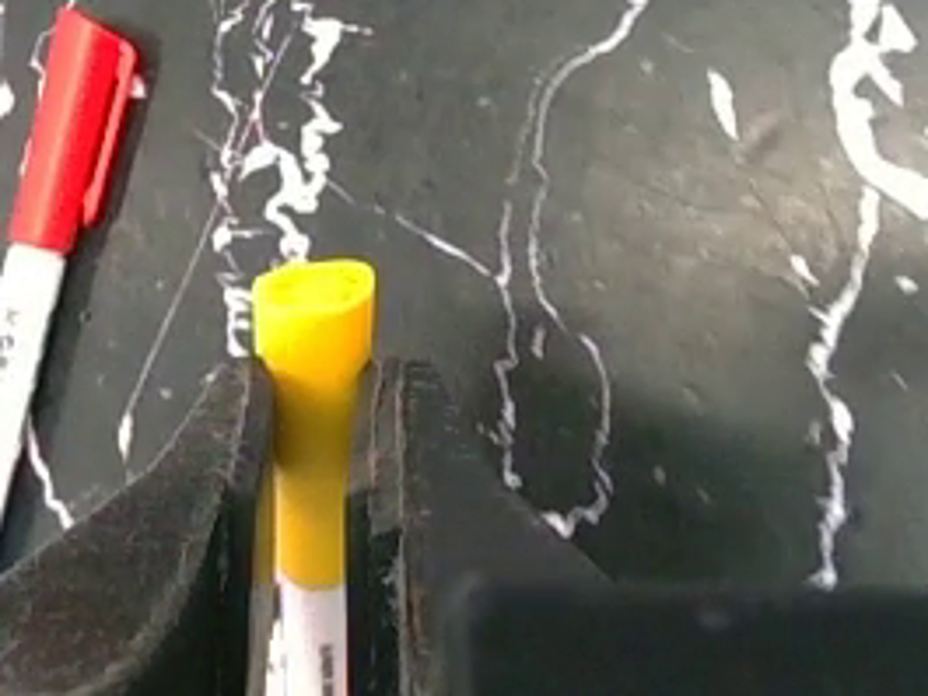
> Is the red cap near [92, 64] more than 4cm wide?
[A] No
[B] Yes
A
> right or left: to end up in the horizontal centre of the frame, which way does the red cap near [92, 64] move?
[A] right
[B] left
A
